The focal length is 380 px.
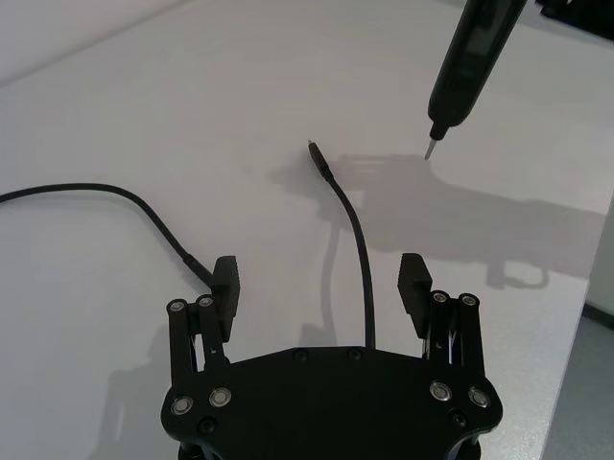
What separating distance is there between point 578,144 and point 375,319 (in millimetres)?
286

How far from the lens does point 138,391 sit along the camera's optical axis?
7.23 inches

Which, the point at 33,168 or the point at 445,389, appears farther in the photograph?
the point at 33,168

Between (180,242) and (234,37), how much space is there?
11.93 inches

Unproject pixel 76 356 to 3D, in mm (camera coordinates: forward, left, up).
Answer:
(193, 119, -64)

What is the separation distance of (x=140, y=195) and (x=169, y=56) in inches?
8.18

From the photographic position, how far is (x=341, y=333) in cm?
21.2

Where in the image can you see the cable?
[364, 260]

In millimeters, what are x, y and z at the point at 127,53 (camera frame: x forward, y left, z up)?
(390, 187, 186)

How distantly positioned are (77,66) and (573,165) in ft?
1.548

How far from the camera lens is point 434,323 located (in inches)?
5.45

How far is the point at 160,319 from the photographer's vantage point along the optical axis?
8.24 inches

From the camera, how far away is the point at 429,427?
90 mm

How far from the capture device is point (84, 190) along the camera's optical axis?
0.883 feet

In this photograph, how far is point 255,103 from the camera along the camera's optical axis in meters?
0.351

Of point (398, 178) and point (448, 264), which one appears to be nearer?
point (448, 264)

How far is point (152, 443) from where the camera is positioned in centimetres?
16.9

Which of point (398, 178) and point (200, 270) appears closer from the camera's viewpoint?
point (200, 270)
